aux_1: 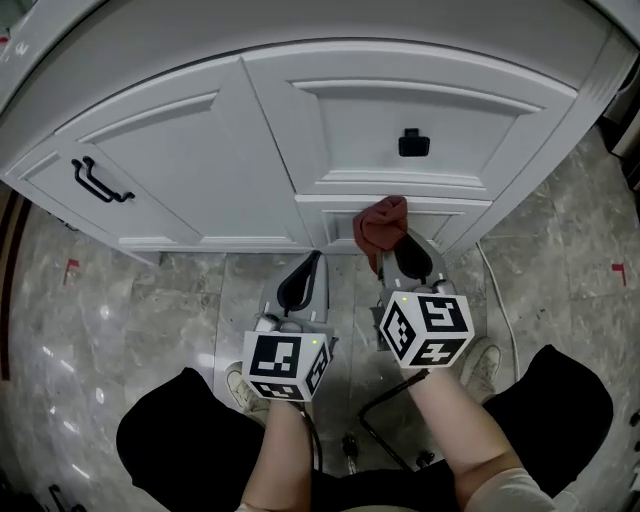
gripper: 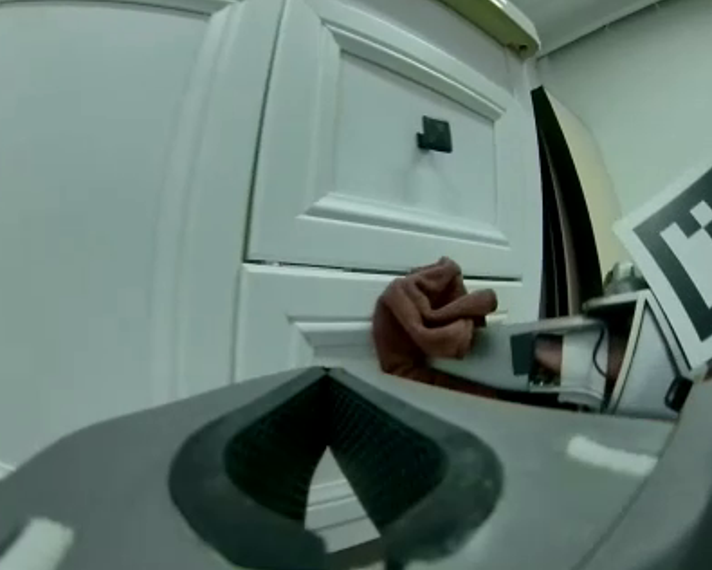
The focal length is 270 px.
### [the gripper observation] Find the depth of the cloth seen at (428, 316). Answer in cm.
15.6 cm

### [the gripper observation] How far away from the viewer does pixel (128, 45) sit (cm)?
9.5 cm

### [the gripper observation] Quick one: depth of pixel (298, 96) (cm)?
15.4 cm

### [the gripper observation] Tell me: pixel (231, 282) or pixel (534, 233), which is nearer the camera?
pixel (231, 282)

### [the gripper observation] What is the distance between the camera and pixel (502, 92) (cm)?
25.7 cm

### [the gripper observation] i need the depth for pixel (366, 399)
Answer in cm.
9.1 cm

